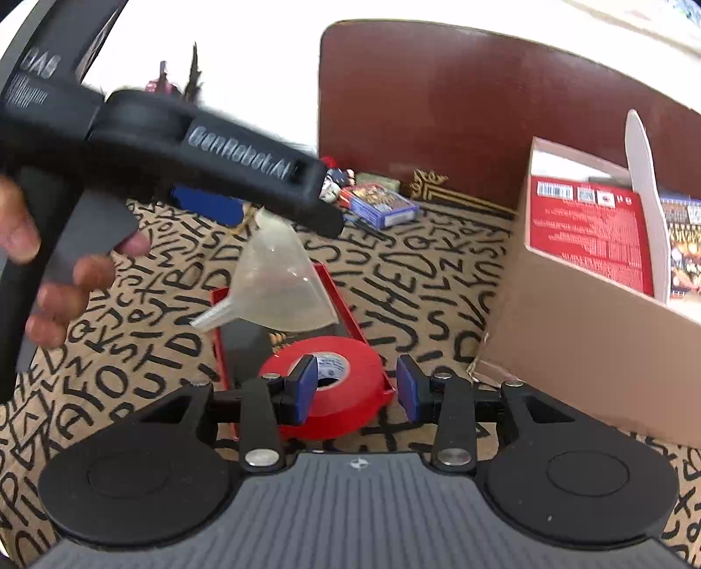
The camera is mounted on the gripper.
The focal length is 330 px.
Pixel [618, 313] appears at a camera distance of 13.0cm.
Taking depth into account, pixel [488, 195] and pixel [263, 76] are 40.9cm apart.
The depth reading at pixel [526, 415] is 6.8cm.
